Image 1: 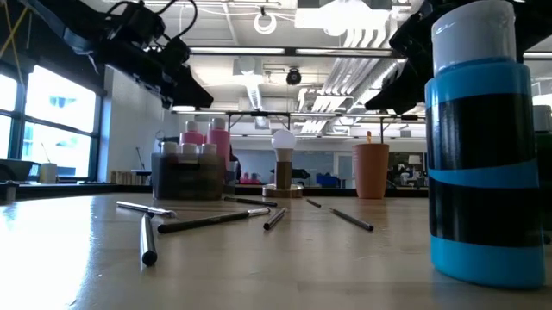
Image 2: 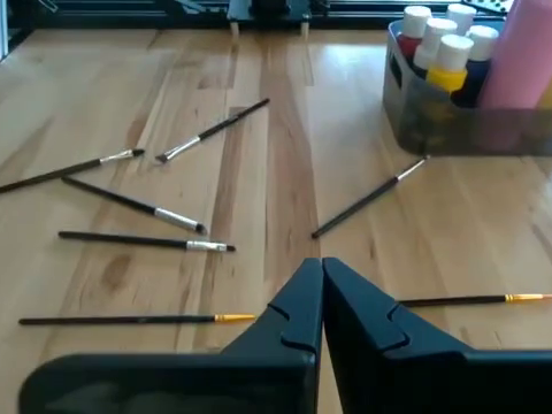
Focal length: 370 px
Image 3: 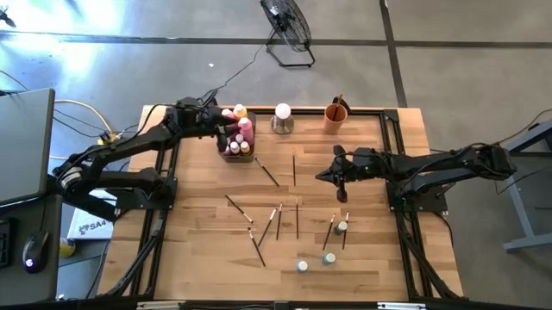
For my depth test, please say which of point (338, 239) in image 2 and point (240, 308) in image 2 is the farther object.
point (338, 239) in image 2
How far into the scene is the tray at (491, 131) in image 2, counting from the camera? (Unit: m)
0.338
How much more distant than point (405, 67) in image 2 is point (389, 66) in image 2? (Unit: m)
0.064
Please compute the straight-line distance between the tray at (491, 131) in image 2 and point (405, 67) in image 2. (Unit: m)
0.101
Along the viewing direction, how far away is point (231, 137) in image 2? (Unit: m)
0.389
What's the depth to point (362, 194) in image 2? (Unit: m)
0.331
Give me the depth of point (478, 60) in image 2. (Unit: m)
0.327
